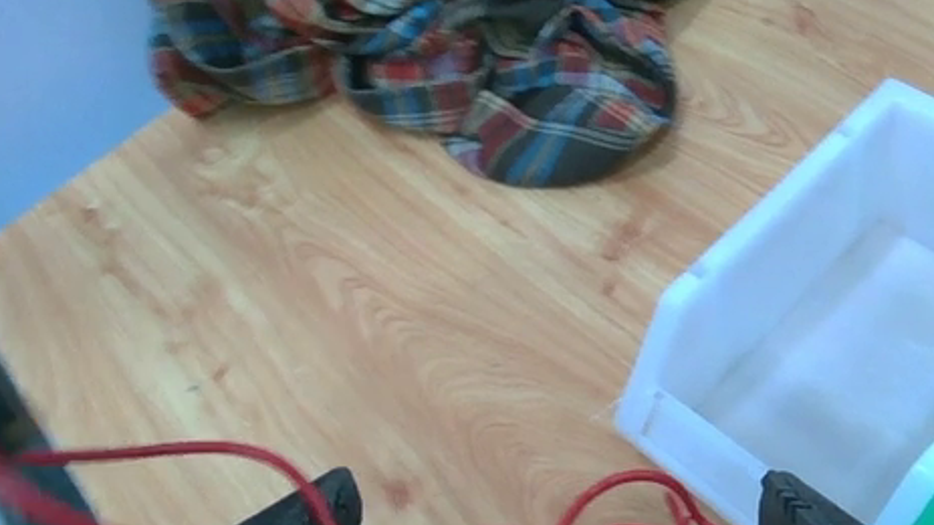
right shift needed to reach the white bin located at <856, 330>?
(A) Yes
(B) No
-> (A)
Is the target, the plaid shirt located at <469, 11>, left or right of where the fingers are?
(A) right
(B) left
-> (B)
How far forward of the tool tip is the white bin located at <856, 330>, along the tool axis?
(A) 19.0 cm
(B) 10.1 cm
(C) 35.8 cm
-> (A)
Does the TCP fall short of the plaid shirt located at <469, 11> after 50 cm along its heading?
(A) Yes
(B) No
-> (B)
